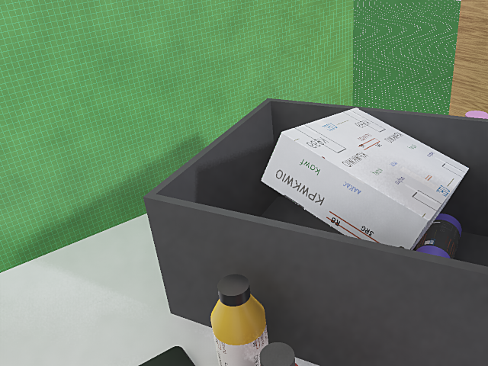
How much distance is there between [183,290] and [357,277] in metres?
0.225

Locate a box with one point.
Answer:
[364, 178]

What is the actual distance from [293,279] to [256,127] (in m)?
0.293

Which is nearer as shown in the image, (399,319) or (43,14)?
(399,319)

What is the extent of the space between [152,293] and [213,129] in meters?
0.356

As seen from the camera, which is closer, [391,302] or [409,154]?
[391,302]

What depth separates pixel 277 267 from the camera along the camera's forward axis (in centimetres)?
48.9

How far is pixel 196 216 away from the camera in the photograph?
0.511 metres

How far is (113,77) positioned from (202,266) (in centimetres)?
37.4

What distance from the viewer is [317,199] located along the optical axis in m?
0.503

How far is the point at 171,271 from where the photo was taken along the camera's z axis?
57.8 centimetres

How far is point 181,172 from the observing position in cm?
57.7

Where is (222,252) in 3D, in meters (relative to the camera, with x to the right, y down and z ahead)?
(-0.023, 0.072, 0.519)

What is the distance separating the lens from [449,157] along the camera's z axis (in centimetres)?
65.5

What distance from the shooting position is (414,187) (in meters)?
0.506

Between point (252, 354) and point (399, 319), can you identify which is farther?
point (252, 354)

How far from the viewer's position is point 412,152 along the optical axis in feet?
1.976

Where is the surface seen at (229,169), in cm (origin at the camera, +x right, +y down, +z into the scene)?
(-2.0, -1.8, 67.2)
